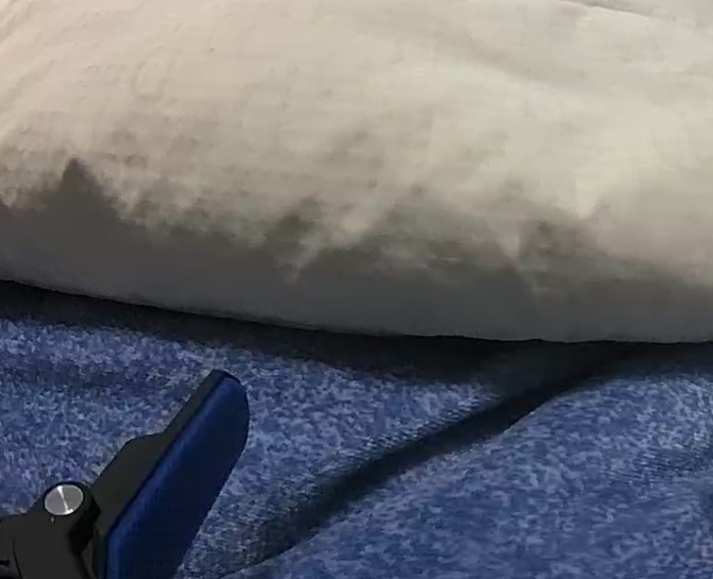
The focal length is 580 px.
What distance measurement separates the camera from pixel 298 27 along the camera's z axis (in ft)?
0.53

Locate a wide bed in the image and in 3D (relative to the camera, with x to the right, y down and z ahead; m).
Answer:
(487, 542), at (0.026, 0.057, 0.120)

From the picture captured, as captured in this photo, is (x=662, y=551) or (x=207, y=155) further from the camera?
(x=207, y=155)

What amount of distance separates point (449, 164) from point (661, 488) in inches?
3.81

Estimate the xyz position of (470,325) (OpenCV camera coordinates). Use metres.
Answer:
(0.030, 0.010, 0.156)

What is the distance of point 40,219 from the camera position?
16.1cm

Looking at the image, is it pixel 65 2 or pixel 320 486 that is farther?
pixel 65 2

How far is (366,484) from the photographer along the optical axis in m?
0.15

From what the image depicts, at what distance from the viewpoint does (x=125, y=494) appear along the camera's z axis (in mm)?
81

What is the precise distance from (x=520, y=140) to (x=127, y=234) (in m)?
0.11

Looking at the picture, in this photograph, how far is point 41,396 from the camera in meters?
0.16

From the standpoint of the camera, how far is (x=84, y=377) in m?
0.17

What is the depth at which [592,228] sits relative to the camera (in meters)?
0.14

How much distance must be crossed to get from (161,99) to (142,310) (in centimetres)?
6.8

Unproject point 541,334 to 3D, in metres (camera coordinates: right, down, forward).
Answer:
(0.050, 0.013, 0.154)

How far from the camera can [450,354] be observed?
0.555 ft

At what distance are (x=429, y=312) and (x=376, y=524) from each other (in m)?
0.06
